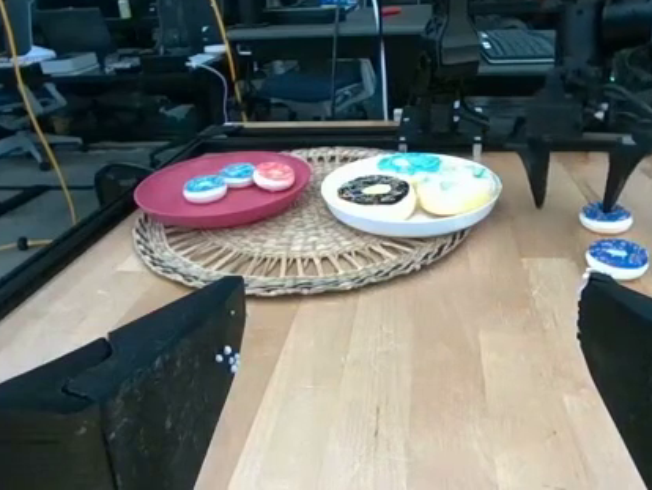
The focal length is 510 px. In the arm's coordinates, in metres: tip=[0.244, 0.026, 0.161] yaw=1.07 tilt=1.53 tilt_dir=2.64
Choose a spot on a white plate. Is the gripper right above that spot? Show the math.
White plate: at (421, 227)
Going straight down, the gripper lands: below the image
Error right in the image ≈ 0.036 m
Error up in the image ≈ 0.347 m
Image right, in the arm's axes = (cos(yaw), sin(yaw)) = (cos(1.07), sin(1.07)) = (0.480, 0.877)
Image up, in the arm's axes = (-sin(yaw), cos(yaw)) = (-0.877, 0.480)
Move = error right · image right + error up · image up = 0.036 · (0.480, 0.877) + 0.347 · (-0.877, 0.480) = (-0.287, 0.198) m
New position = tip + move = (0.244, 0.026) + (-0.287, 0.198) = (-0.043, 0.224) m
Length of the move = √((-0.287)² + 0.198²) = 0.349 m
Lined up (within 0.02 m)? 0.349 ≥ 0.02, so no
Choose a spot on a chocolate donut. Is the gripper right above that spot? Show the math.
Chocolate donut: at (383, 197)
Going straight down, the gripper lands: below the image
Error right in the image ≈ 0.001 m
Error up in the image ≈ 0.387 m
Image right, in the arm's axes = (cos(yaw), sin(yaw)) = (cos(1.07), sin(1.07)) = (0.480, 0.877)
Image up, in the arm's axes = (-sin(yaw), cos(yaw)) = (-0.877, 0.480)
Move = error right · image right + error up · image up = 0.001 · (0.480, 0.877) + 0.387 · (-0.877, 0.480) = (-0.339, 0.187) m
New position = tip + move = (0.244, 0.026) + (-0.339, 0.187) = (-0.095, 0.213) m
Length of the move = √((-0.339)² + 0.187²) = 0.387 m
Lined up (within 0.02 m)? 0.387 ≥ 0.02, so no
